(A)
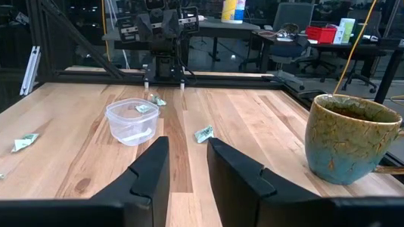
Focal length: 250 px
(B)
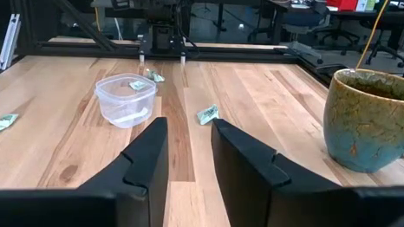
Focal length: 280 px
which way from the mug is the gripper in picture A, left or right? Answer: left
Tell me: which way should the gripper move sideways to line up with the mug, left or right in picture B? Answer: right
